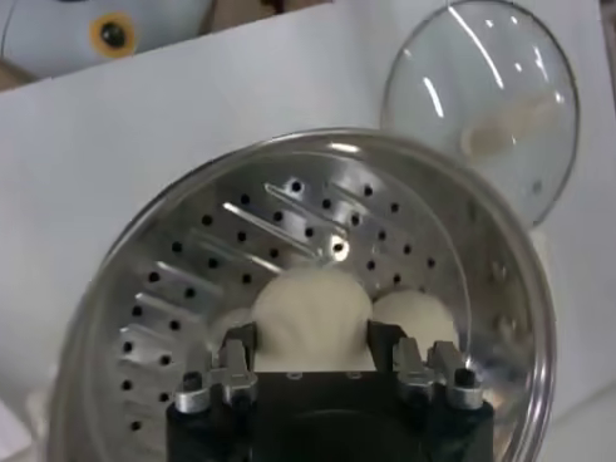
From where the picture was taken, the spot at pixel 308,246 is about 28.6 centimetres away.
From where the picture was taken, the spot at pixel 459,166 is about 24.3 centimetres away.
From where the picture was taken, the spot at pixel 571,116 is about 54.4 centimetres away.
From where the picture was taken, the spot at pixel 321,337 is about 21.8 centimetres away.
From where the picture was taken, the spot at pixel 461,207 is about 27.8 centimetres away.
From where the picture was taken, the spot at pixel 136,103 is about 38.0 centimetres away.
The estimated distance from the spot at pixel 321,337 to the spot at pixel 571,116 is 51.0 centimetres.
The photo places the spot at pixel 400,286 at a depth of 31.5 centimetres.
